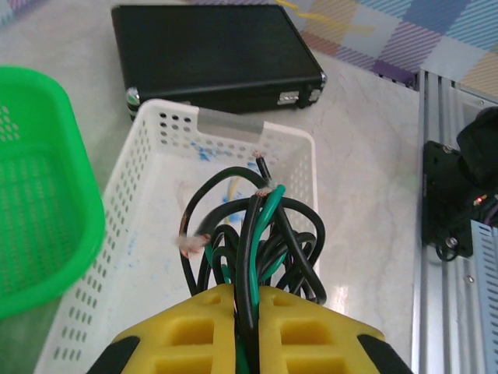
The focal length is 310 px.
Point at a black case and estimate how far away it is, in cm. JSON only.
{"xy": [236, 58], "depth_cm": 45.1}
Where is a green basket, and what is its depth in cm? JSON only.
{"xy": [50, 202], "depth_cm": 35.7}
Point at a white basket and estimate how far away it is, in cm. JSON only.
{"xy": [177, 146], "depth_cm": 40.7}
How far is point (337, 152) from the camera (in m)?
0.481
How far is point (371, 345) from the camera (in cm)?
6.0
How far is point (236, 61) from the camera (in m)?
0.449
